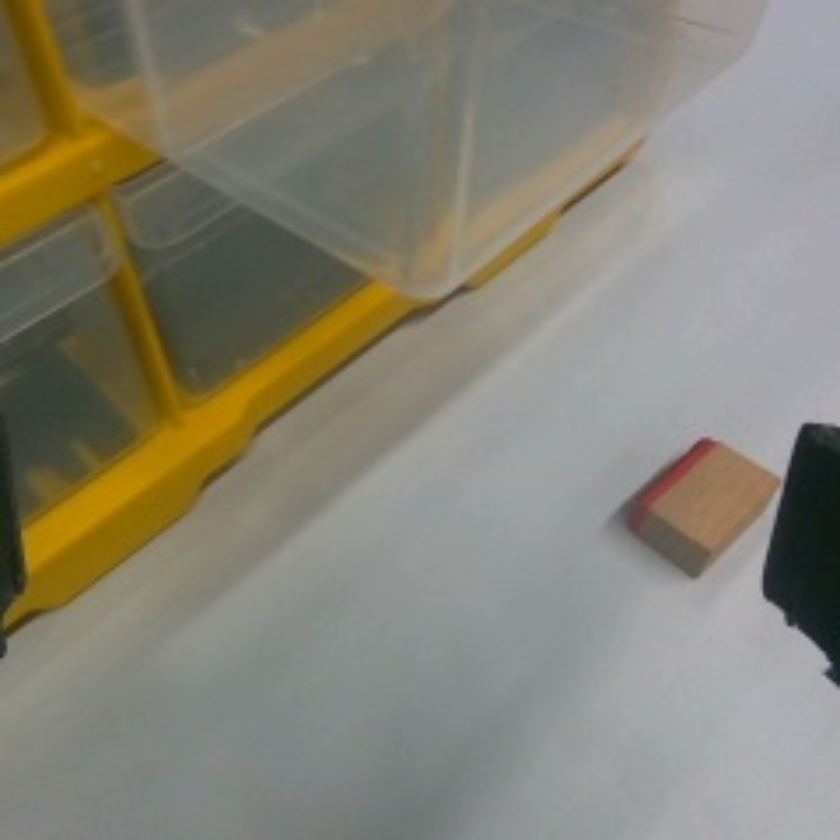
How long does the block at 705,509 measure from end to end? Measured along its longest side, the block at 705,509 is about 38 mm.
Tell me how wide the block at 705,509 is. For the block at 705,509, the width is 26 mm.
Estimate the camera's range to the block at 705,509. Seen from the camera, the block at 705,509 lies at a depth of 211 mm.
